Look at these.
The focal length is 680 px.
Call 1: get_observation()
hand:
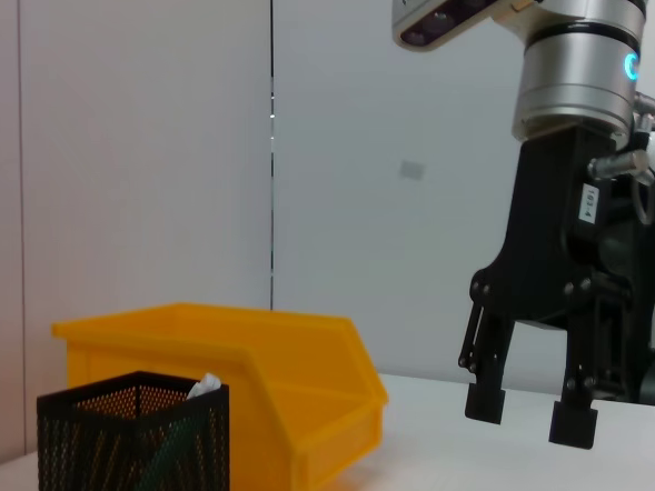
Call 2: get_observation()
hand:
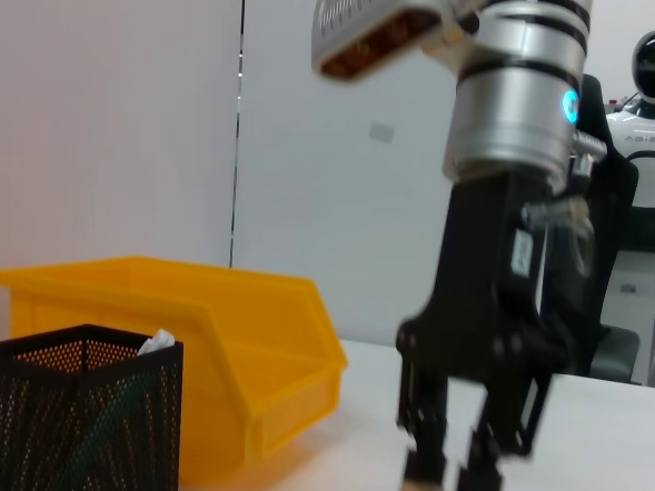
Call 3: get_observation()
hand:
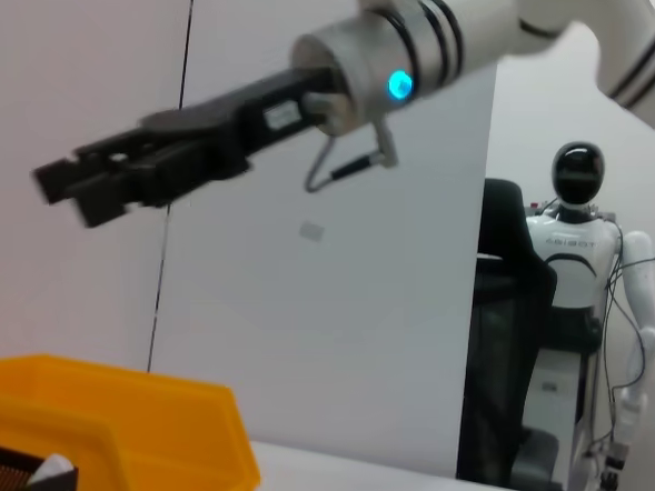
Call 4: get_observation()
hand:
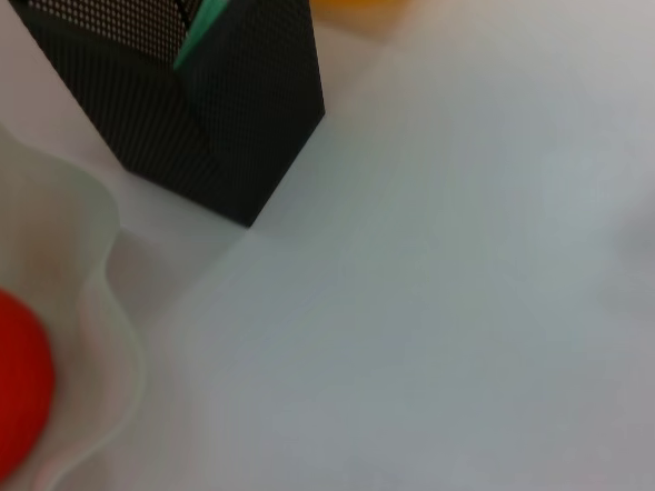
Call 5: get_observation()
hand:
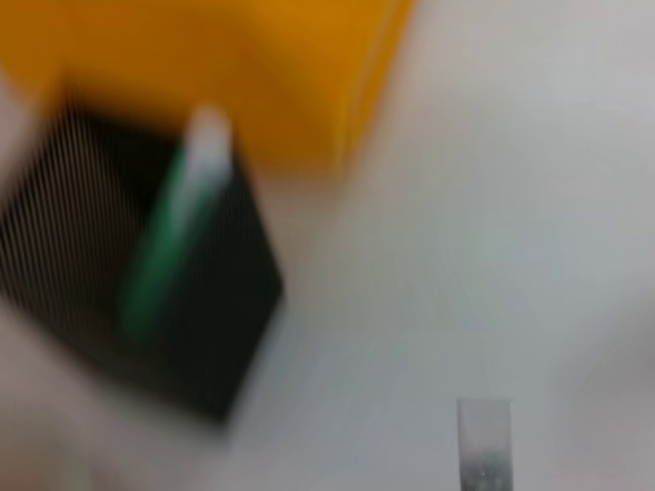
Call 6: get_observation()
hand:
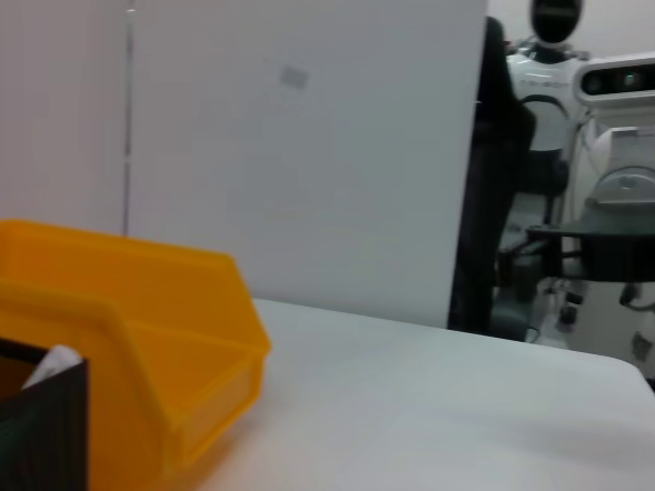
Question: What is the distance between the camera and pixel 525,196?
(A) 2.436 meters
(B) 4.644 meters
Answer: A

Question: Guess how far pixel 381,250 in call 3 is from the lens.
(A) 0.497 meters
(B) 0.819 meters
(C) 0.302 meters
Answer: B

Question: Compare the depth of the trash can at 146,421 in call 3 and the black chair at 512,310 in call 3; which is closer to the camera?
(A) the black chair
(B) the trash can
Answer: B

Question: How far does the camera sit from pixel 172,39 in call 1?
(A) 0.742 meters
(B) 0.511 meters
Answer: A

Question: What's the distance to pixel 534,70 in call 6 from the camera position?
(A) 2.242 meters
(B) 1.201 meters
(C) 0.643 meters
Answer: A

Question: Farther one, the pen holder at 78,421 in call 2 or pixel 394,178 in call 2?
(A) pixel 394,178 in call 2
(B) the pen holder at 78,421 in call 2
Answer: A

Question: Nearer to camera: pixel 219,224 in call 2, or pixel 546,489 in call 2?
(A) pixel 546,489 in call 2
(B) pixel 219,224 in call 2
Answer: A

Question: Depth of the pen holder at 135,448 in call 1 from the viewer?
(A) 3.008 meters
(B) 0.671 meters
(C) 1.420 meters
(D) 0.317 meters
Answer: D

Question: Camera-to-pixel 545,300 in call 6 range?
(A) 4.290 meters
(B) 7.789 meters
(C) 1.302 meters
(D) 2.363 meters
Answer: D

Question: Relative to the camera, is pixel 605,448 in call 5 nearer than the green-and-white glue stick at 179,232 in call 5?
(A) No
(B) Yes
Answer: A

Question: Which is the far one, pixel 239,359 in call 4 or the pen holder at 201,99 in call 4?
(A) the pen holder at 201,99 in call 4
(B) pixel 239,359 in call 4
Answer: B

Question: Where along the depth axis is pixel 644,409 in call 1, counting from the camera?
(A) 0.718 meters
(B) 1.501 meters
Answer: A

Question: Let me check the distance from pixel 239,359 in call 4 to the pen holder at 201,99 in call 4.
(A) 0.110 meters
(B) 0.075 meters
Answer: A

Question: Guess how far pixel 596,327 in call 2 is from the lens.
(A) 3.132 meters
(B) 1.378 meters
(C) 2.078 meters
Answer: B

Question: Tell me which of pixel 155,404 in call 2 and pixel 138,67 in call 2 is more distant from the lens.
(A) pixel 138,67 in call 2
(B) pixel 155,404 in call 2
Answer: A

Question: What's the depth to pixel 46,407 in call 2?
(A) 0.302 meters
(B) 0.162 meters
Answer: A

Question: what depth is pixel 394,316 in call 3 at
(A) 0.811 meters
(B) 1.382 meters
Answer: A

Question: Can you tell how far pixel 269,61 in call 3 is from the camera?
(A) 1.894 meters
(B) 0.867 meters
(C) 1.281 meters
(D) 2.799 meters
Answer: B

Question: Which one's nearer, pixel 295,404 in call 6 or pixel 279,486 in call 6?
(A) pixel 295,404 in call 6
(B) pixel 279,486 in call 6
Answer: B

